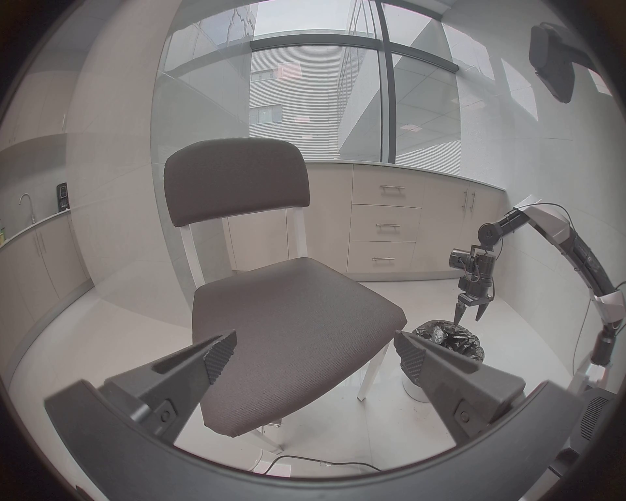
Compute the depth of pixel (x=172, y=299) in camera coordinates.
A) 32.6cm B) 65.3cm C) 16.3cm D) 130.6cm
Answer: B)
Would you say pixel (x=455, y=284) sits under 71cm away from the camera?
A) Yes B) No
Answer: B)
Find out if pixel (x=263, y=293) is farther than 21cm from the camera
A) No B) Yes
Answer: B)
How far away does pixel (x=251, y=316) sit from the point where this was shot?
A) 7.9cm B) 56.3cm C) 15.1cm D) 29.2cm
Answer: D)
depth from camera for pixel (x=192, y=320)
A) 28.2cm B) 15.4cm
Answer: A)
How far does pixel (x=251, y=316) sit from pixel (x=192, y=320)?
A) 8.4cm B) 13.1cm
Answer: B)
